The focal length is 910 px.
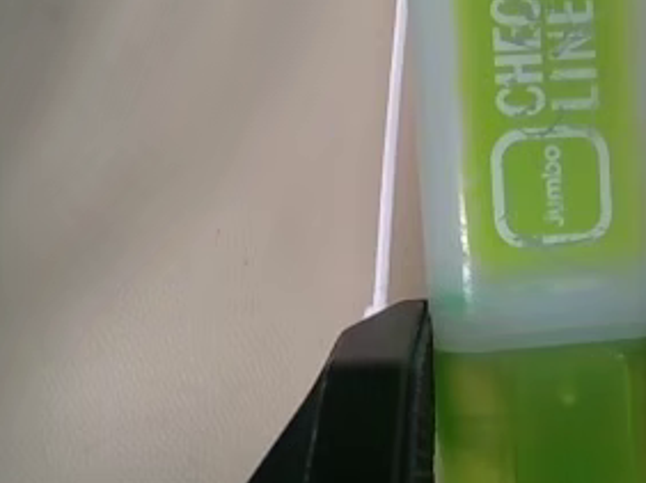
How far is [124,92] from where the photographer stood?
0.534 ft

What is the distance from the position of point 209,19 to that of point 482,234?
9.5 centimetres

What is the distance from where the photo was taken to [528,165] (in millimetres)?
85

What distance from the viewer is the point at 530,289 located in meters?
0.09

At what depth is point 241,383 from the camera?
0.14m

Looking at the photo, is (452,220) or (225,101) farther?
(225,101)

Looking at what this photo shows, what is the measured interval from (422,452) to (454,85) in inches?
1.37

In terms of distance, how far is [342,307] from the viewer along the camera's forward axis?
13.8 centimetres

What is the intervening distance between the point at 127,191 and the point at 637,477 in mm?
97

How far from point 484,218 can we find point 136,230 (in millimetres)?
78

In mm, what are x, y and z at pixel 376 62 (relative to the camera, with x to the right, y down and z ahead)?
(10, -31, 156)

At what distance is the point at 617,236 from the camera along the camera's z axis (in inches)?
3.36

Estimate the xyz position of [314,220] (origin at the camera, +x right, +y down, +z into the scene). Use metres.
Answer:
(-0.001, -0.003, 0.145)

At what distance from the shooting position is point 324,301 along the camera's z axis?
0.455 ft

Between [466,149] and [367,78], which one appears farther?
[367,78]

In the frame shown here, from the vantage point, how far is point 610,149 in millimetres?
84

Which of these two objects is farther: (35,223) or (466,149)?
(35,223)

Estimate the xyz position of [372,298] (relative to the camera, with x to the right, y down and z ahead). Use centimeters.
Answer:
(0.8, 0.9, 13.6)

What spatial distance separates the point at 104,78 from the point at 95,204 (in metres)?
0.03

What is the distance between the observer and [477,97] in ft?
0.28
